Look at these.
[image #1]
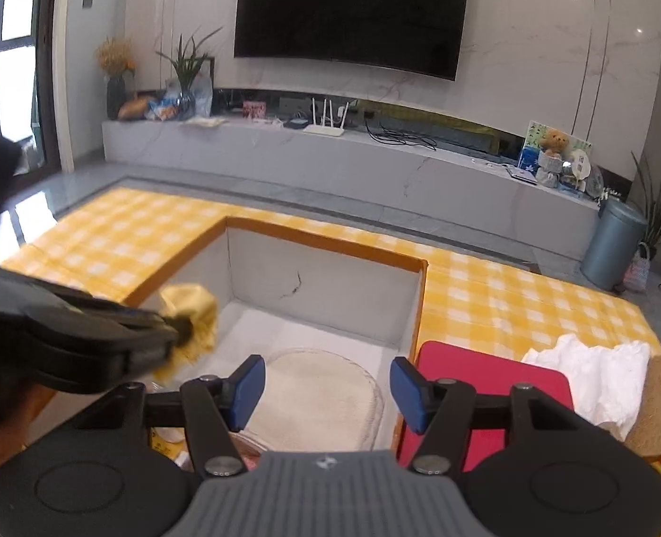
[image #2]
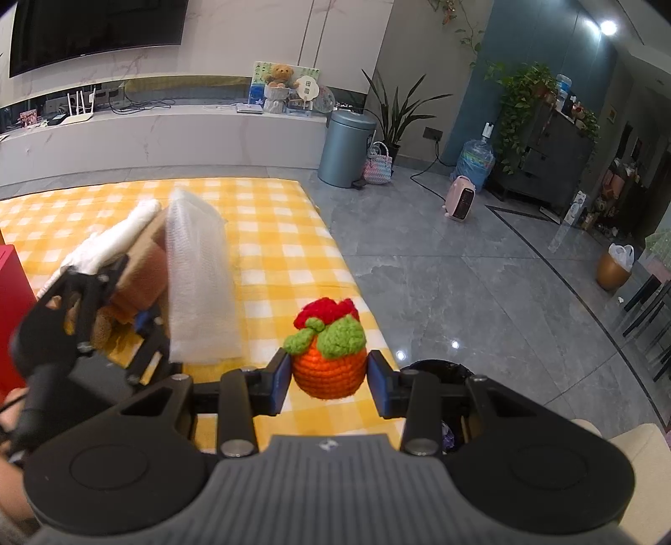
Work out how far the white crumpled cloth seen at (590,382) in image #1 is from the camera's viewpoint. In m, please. 0.26 meters
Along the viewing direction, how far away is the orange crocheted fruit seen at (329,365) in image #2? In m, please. 0.12 meters
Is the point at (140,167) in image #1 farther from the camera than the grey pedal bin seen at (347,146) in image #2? Yes
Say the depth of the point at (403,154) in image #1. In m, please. 1.57 meters
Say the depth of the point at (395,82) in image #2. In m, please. 1.73 meters
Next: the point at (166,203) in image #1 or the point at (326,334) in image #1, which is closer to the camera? The point at (326,334) in image #1
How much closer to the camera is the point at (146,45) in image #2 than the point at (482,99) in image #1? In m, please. 0.46 meters
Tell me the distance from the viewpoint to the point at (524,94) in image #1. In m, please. 1.44 meters
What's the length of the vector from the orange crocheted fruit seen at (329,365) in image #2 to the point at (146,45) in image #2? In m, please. 1.86 meters
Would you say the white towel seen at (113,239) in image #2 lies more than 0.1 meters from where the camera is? Yes
